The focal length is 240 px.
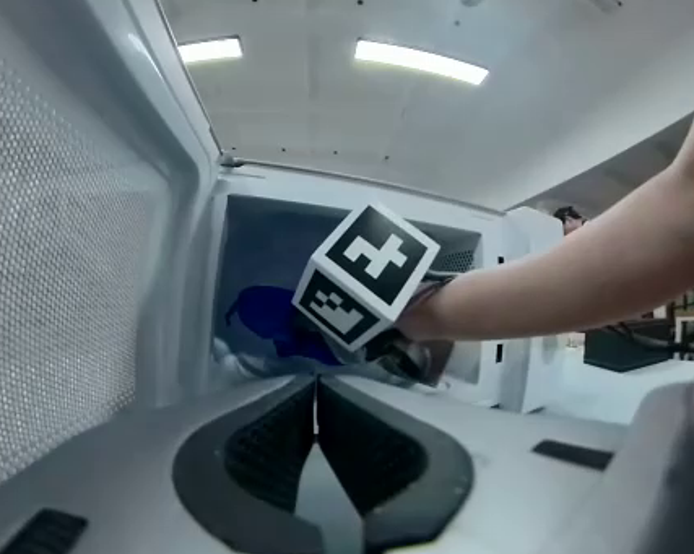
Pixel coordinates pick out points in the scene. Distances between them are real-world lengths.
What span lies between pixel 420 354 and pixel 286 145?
16.922 feet

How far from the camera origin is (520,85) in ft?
7.64

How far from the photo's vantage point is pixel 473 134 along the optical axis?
11.953ft

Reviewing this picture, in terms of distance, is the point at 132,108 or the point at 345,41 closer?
the point at 132,108

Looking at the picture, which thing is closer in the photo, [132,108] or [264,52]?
[132,108]

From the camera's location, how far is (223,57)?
1556mm

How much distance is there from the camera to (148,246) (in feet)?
0.34

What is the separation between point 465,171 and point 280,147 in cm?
375.8

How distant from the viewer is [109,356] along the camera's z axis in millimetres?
79

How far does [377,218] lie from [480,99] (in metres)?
4.10

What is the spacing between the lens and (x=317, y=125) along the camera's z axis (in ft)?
12.50

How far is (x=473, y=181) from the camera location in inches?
166.10

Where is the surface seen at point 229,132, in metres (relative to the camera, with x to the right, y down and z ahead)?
(-2.196, -2.768, 3.870)

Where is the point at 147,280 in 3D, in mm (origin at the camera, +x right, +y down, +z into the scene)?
(-107, 4, 107)

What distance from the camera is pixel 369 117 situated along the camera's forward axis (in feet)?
11.74

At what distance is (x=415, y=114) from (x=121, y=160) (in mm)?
4334

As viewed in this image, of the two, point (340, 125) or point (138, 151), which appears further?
point (340, 125)
